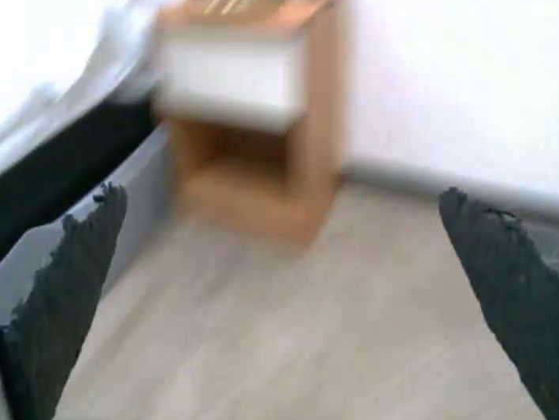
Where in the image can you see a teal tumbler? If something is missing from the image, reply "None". None
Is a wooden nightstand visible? Yes.
